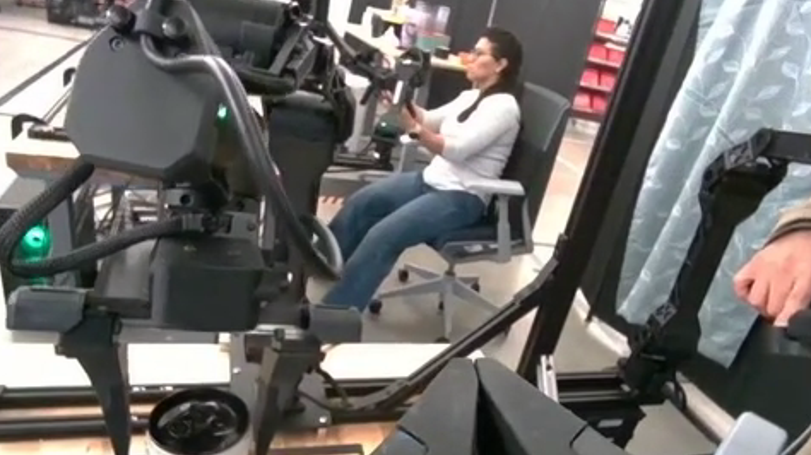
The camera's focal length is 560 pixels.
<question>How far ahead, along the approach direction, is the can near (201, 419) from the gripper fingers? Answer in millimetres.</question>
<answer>around 172 millimetres</answer>
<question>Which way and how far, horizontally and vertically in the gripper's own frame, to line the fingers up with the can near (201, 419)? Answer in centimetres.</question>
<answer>14 centimetres to the left, 12 centimetres down</answer>
